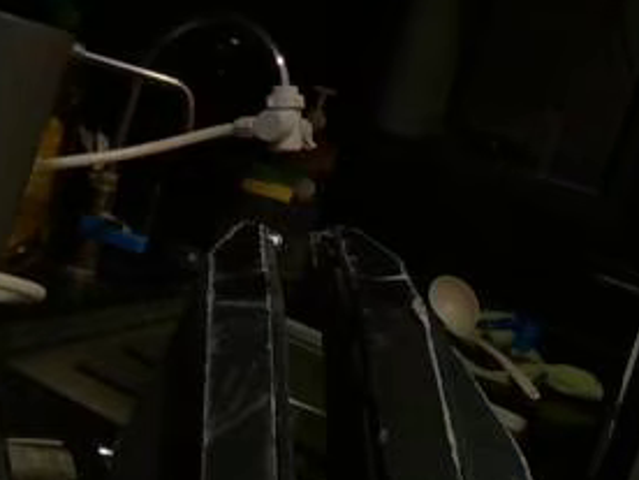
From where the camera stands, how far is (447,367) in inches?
3.27

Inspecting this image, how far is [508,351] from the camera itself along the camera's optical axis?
118.4cm

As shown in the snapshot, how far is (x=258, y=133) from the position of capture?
0.851 meters

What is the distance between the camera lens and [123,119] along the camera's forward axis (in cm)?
91.0

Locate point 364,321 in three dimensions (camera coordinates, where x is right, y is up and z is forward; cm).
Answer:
(0.4, -0.7, 8.7)

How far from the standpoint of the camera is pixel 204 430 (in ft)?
0.244

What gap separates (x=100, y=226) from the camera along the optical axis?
0.907 m

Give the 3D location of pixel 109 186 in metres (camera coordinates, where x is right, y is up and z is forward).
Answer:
(-0.209, 0.054, 0.921)

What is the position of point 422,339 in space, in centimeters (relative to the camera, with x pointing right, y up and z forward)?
(0.9, -0.8, 8.5)

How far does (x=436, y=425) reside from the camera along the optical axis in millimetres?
77

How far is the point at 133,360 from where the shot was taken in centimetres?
77.6

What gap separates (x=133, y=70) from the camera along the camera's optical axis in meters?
0.736
